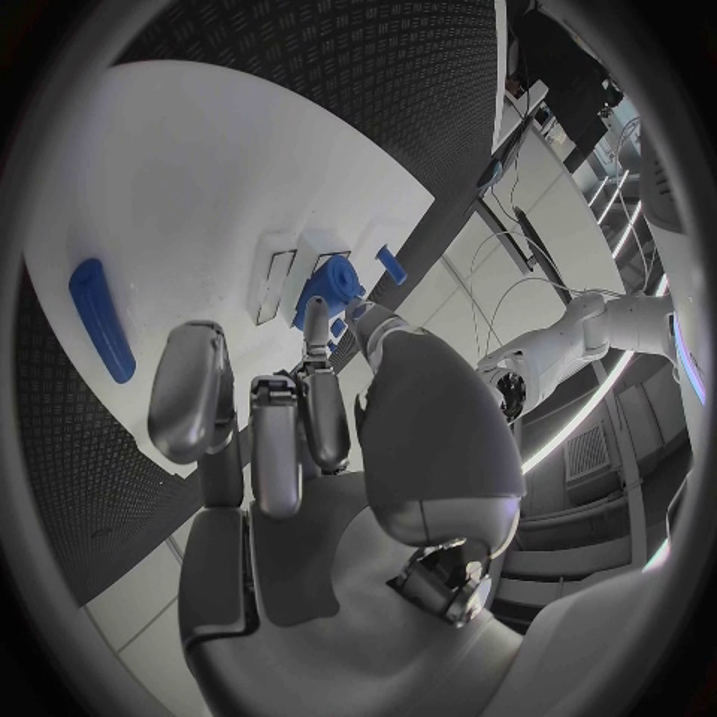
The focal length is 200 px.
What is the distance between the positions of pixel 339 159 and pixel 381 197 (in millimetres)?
79

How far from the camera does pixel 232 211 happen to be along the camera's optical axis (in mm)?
75

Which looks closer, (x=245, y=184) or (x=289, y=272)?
(x=245, y=184)

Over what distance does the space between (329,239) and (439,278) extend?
5.543 ft

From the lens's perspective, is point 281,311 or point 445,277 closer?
point 281,311

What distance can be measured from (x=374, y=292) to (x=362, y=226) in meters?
0.244

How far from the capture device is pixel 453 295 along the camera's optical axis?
154.9 cm

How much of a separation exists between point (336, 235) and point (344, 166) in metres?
0.052

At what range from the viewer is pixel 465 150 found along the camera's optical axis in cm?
21.5

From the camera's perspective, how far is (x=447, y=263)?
148.8 cm

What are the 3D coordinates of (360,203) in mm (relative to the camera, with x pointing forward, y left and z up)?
(151, -6, 104)

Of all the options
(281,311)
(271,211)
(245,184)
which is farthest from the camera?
(281,311)

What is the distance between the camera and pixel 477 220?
1.224 m

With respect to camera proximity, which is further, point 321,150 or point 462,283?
point 462,283

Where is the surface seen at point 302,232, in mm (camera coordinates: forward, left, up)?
(125, 35, 69)

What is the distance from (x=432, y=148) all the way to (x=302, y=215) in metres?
0.167

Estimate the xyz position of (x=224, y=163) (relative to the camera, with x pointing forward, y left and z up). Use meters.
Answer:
(0.057, 0.052, 0.063)

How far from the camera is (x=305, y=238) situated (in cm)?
12.7

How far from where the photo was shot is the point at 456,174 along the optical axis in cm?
26.7

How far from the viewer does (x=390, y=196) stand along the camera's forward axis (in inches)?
6.96

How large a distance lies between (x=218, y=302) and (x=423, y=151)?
21.6 centimetres

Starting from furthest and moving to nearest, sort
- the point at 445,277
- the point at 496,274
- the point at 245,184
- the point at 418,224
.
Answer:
the point at 445,277 > the point at 496,274 > the point at 418,224 > the point at 245,184

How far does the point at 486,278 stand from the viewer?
132.8 cm
